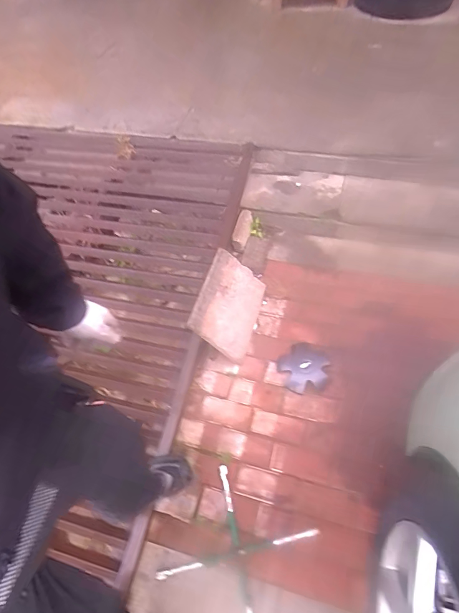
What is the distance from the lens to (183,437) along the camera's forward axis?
1.31 m

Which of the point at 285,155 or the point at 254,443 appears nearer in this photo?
the point at 254,443

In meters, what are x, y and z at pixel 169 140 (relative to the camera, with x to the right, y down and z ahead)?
(-0.296, -0.826, 1.842)

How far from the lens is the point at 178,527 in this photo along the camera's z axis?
114.7 cm

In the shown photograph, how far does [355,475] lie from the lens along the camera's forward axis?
4.059 feet

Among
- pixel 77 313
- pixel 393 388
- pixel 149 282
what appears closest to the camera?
pixel 77 313

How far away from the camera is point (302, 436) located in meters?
1.31

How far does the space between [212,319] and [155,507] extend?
633 mm

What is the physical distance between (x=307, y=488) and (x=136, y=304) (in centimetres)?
91.2

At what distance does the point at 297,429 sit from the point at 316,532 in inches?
12.48

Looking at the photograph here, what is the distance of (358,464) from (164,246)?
44.70 inches

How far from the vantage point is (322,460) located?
4.131 feet

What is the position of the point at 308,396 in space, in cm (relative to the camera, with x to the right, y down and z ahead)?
(29.5, 33.5, 138.9)

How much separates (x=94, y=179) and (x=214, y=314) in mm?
989

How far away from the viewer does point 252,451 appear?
1.28 metres

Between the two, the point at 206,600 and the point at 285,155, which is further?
the point at 285,155

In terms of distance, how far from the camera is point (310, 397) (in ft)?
4.54

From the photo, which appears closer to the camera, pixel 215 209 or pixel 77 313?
pixel 77 313

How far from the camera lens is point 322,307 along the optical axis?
1.61 meters

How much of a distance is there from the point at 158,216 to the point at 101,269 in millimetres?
354

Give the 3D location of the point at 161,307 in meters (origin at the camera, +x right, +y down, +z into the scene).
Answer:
(-0.272, 0.004, 1.479)

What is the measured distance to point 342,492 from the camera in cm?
120.5

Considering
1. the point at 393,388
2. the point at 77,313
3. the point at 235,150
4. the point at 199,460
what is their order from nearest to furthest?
the point at 77,313, the point at 199,460, the point at 393,388, the point at 235,150
